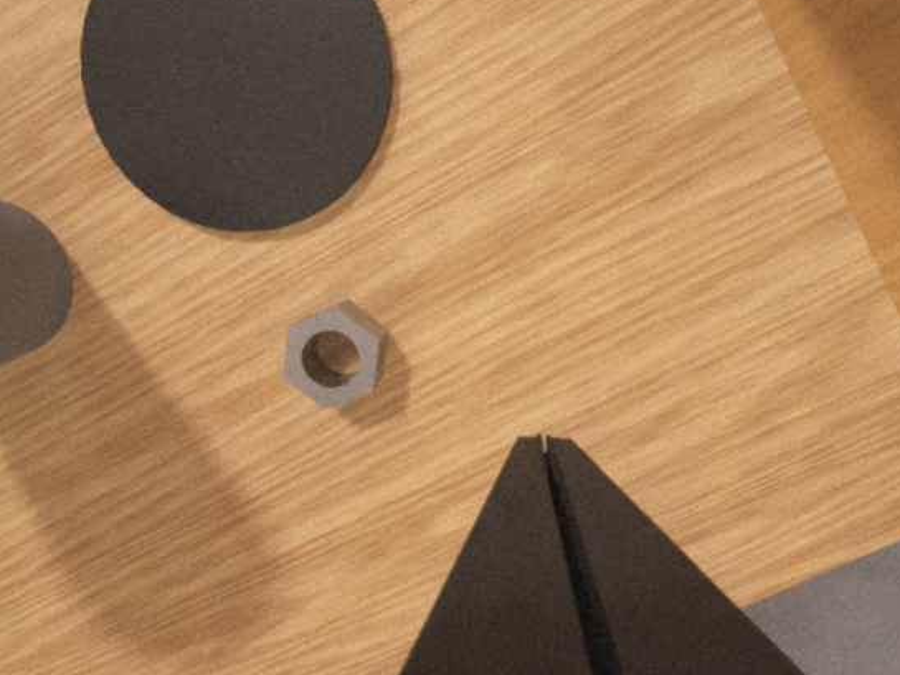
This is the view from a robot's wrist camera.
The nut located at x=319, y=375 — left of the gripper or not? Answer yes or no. Yes
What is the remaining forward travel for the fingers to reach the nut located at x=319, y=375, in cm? 5.4 cm
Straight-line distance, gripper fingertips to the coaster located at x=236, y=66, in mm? 130 mm
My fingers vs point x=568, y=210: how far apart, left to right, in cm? 1.1 cm to the right
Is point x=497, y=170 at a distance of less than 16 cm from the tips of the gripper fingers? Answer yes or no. Yes
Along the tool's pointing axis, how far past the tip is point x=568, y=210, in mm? 62 mm
